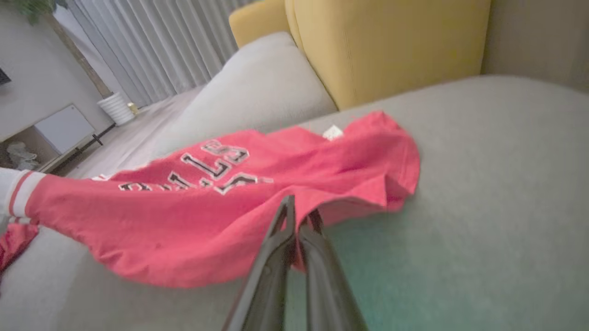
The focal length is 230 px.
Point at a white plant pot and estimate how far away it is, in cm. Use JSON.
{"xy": [113, 105], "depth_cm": 286.4}
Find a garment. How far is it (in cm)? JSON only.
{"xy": [170, 221], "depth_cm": 19.6}
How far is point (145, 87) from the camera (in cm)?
347.6
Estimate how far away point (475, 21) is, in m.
0.410
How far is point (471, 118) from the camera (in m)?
0.268
